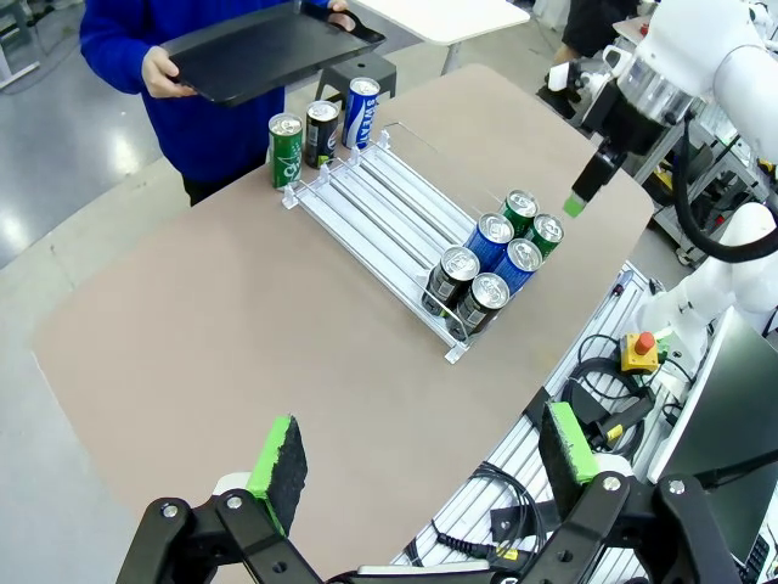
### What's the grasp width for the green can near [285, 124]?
0.050 m

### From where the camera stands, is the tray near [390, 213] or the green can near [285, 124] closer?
The green can

